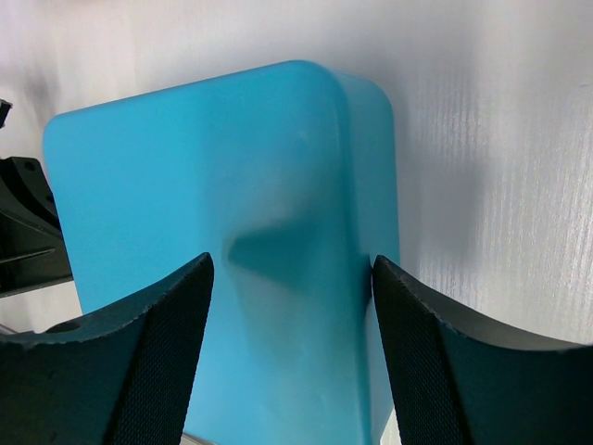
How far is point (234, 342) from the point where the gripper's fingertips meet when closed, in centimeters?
4.5

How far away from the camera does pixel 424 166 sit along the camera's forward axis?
0.171 meters

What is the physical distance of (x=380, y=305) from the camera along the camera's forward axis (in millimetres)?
132

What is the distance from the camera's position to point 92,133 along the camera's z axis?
7.01 inches

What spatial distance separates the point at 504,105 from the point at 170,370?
0.159 meters

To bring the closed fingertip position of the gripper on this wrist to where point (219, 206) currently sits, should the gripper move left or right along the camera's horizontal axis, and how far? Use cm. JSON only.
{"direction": "left", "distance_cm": 3.0}

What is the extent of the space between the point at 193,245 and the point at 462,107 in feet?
0.437

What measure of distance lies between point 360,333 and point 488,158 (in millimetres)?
94

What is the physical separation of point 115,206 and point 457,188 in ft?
0.543

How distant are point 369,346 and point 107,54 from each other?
0.268 meters

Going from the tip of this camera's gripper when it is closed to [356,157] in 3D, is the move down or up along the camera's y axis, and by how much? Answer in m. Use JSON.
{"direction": "up", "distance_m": 0.040}

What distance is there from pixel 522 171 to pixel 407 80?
64 mm

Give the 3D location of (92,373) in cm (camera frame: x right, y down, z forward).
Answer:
(-3.6, 2.6, 6.3)

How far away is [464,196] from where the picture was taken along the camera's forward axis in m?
0.165

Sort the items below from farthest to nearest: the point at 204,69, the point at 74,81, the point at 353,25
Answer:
the point at 74,81 > the point at 204,69 > the point at 353,25

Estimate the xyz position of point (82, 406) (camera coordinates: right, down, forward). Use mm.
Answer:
(-37, 32, 62)

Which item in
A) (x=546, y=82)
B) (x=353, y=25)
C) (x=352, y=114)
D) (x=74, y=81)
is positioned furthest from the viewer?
(x=74, y=81)

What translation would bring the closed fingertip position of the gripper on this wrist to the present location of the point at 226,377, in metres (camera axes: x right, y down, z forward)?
(-0.030, 0.054, 0.019)

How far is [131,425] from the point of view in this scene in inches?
3.10

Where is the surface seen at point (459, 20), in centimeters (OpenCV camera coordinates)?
(6.8, -8.5, 15.1)

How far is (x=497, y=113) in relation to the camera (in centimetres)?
15.2

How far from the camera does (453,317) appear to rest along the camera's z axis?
0.086 metres

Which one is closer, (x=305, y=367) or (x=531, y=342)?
(x=531, y=342)

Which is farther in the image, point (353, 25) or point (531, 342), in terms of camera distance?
point (353, 25)

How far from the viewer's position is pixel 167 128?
154mm

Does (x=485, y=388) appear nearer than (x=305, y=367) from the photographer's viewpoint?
Yes

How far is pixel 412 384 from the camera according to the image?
97 mm
